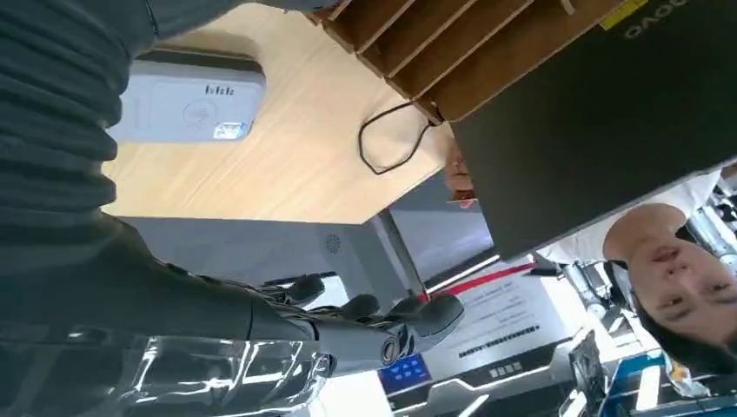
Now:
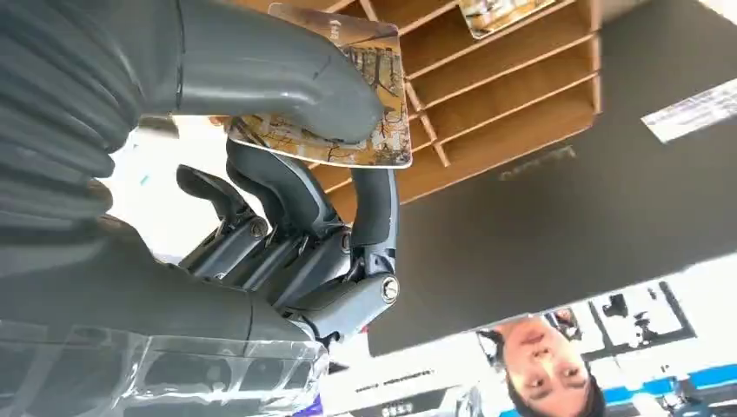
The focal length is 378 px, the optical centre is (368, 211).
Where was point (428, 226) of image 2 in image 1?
[545, 114]
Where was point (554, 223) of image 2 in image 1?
[721, 60]
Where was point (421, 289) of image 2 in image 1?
[551, 180]
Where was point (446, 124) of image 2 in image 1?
out of view
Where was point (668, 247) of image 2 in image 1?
out of view
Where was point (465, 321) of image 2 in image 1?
[616, 200]
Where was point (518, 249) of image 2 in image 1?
[672, 105]
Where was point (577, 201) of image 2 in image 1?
out of view
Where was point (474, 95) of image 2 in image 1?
out of view
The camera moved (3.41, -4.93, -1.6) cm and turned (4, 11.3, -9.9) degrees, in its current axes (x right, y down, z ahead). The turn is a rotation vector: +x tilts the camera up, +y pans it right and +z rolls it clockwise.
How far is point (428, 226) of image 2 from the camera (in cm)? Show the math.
Same point in image 1: (545, 114)
Lens distortion: small
Without the rotation = (545, 114) rotated by (-4, -11.3, 9.9) degrees = (470, 170)
Parallax in y = 170 - 226 = -56 px
Pixels from centre = 170 - 211 = -41 px
Depth = (focal length * move down - pixels from centre * move ahead) / parallax = (378 * (-4.93) - (-41) * (-1.6)) / (-56) = (-1863.54 - 65.6) / (-56) = -1929.14 / (-56) = 34.4 cm
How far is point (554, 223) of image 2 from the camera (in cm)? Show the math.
Same point in image 1: (721, 60)
Lens distortion: small
Without the rotation = (721, 60) rotated by (-4, -11.3, 9.9) degrees = (612, 155)
Parallax in y = 155 - 223 = -68 px
Pixels from centre = 155 - 211 = -56 px
Depth = (focal length * move down - pixels from centre * move ahead) / parallax = (378 * (-4.93) - (-56) * (-1.6)) / (-68) = (-1863.54 - 89.6) / (-68) = -1953.14 / (-68) = 28.7 cm
